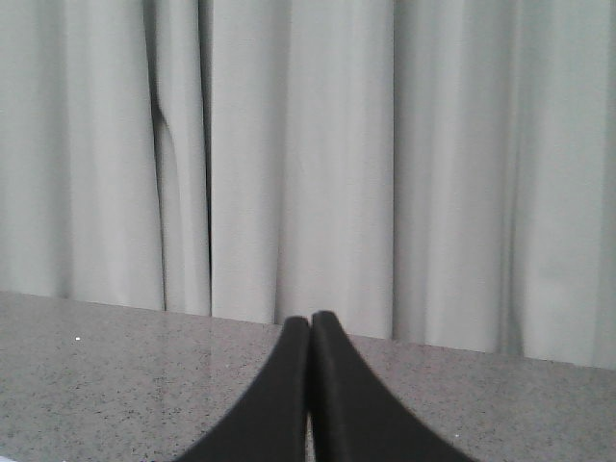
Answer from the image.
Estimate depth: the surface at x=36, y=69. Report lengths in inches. ~27.7 in
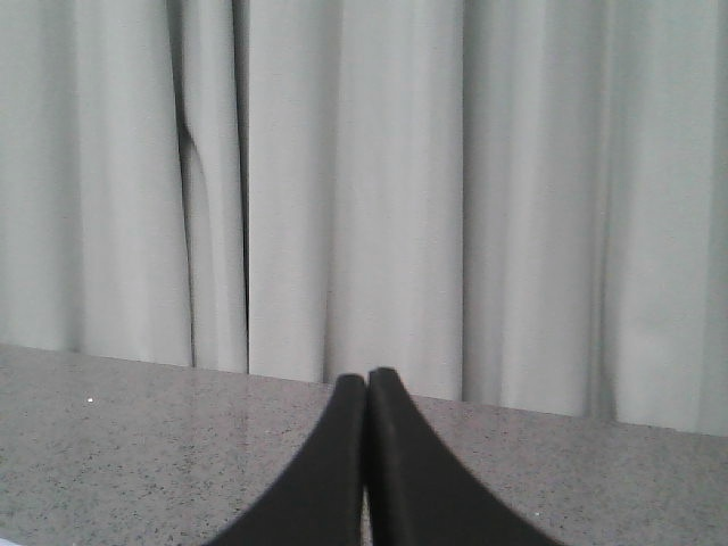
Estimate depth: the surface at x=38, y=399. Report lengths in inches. ~23.7 in
